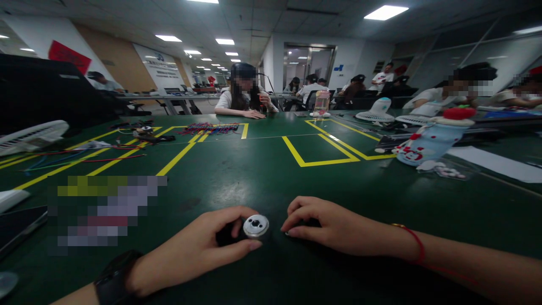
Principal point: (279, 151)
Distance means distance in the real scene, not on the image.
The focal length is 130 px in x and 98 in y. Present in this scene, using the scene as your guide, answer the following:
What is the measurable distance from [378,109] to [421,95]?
0.969m

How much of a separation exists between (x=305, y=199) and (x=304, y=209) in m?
0.026

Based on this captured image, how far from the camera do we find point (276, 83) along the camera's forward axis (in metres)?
4.766

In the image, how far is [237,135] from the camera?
2.018ft

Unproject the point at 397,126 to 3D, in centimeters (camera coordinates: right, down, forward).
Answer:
(59.8, -17.0, 66.6)

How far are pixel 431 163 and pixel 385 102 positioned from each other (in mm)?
668

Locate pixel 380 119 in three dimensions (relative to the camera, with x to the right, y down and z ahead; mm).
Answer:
(621, -266, 812)

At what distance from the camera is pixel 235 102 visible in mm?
1097

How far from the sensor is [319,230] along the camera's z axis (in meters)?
0.171

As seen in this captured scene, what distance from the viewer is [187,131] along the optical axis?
2.096 feet

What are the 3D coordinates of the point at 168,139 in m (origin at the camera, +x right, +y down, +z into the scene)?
(-0.466, -0.068, 0.542)

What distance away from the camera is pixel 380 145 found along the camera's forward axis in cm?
46.3

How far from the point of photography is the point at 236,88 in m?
1.059

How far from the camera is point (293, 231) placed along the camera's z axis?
191mm

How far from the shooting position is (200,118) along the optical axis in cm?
313.0
